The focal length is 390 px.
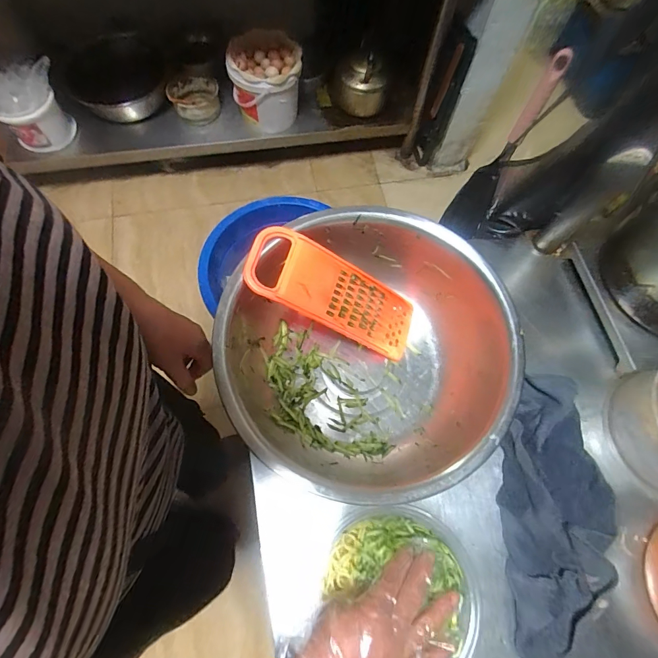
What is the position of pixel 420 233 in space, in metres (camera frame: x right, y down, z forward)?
(0.116, -0.121, 0.494)

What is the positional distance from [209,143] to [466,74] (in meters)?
0.972

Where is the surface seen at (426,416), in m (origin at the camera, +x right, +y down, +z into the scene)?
(0.129, 0.115, 0.517)

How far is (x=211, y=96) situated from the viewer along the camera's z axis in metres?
1.561

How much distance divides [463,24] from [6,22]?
1.781 m

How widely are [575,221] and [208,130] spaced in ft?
4.476

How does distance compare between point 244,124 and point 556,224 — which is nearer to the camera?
point 556,224

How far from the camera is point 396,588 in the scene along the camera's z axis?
359 millimetres

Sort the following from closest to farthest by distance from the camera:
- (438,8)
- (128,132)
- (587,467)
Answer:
(587,467)
(438,8)
(128,132)

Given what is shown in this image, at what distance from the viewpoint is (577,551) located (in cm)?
44.5

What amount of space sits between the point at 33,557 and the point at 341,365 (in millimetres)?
387

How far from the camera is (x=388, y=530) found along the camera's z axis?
408 millimetres

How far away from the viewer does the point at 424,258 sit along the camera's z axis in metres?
0.518

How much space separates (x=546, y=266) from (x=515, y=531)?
15.62 inches

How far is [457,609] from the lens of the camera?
1.240 feet

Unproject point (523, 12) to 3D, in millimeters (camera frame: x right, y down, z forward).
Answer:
(561, -912, 1121)

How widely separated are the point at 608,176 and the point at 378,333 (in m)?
0.364

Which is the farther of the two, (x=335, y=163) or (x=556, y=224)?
(x=335, y=163)

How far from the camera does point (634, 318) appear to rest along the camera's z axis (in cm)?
54.0

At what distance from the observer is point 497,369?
18.01 inches

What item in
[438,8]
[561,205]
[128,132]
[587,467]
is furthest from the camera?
[128,132]

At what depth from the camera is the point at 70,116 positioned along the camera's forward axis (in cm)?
147.0

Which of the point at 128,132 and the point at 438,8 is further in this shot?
the point at 128,132
